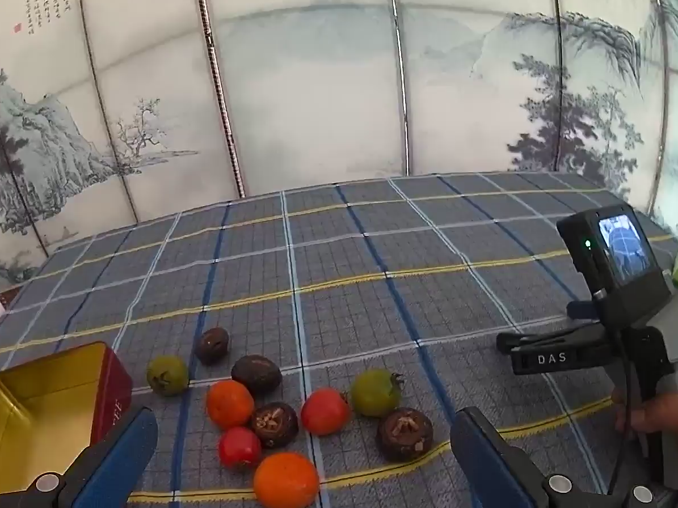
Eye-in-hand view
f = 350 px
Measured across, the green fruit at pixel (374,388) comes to 3.6cm.
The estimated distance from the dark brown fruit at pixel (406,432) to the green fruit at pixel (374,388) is 3.9cm.
